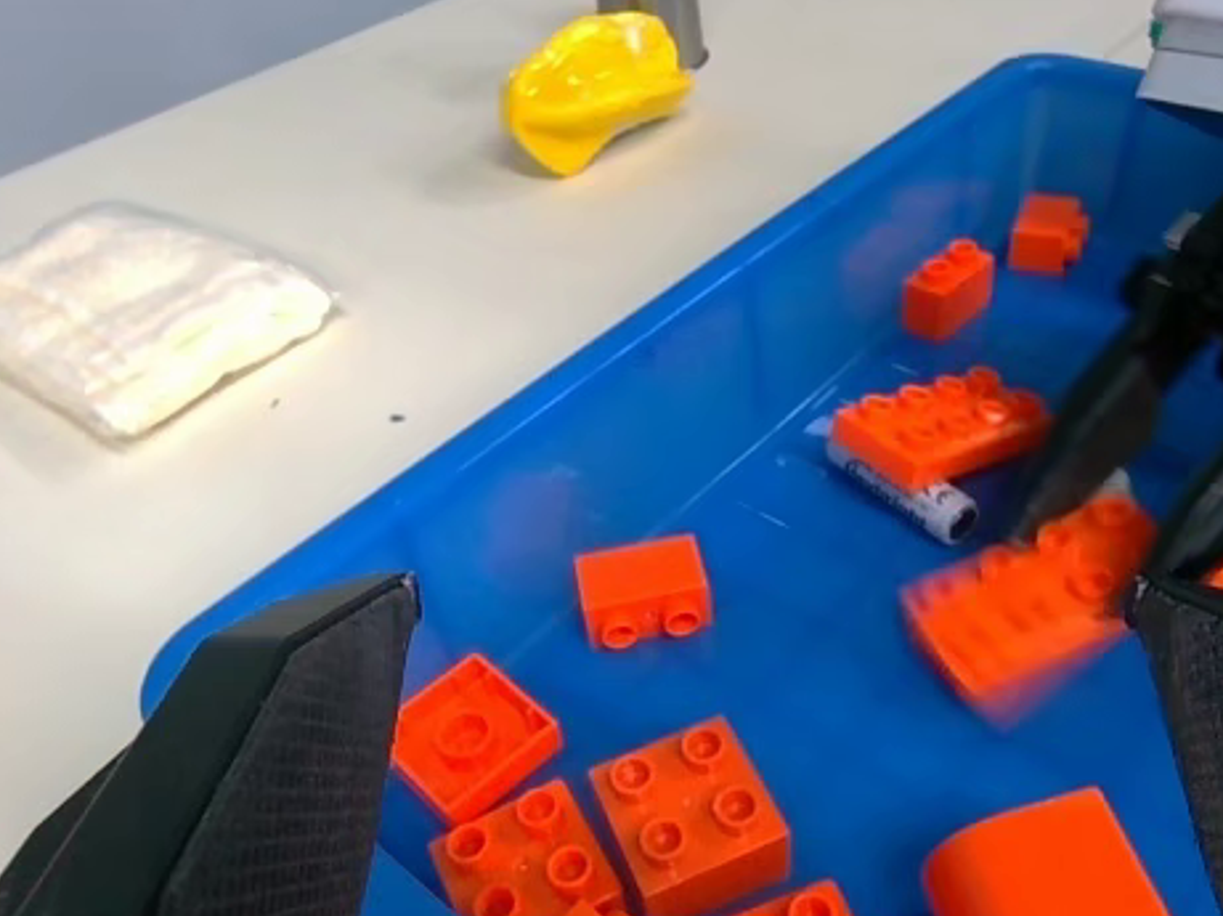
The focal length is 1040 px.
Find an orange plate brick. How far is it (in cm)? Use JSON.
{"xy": [699, 829], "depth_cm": 19.8}
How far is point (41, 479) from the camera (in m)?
0.33
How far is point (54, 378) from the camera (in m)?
0.34
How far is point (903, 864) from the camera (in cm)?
20.9
